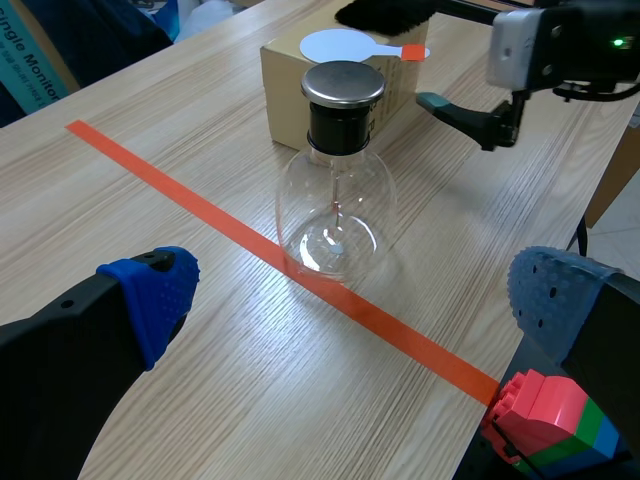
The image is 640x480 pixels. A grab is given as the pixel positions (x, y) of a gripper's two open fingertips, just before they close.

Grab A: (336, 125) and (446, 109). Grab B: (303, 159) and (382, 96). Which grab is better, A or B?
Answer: B

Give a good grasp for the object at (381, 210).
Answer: [[275, 123], [411, 133]]

